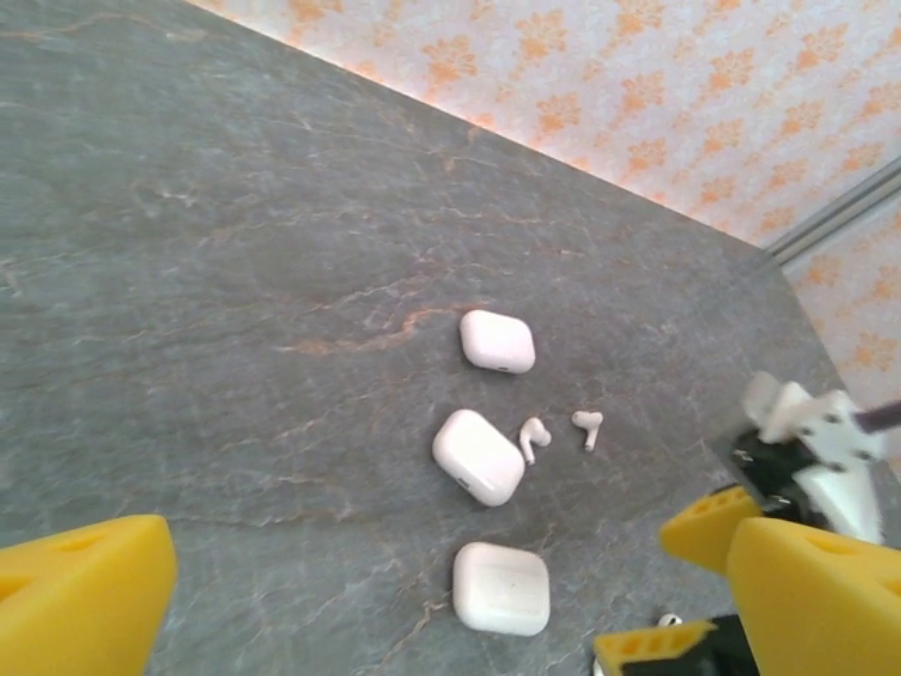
Input: If the camera's axes are x right, y down, z forward, what are the coordinates of the white earbud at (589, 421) relative to the camera, in meters?
Output: (0.110, 0.062, 0.418)
